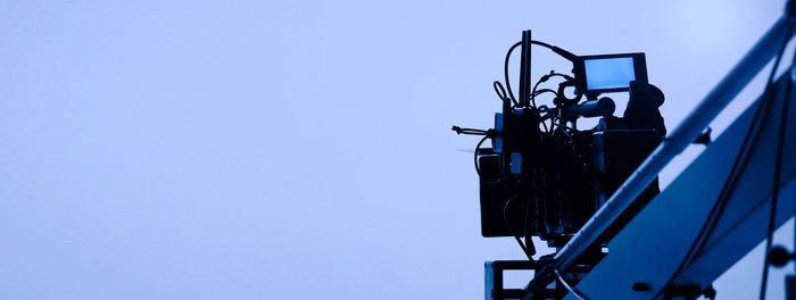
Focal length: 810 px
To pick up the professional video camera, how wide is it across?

approx. 1.2 feet

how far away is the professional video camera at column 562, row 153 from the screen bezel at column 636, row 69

approx. 0.9 feet

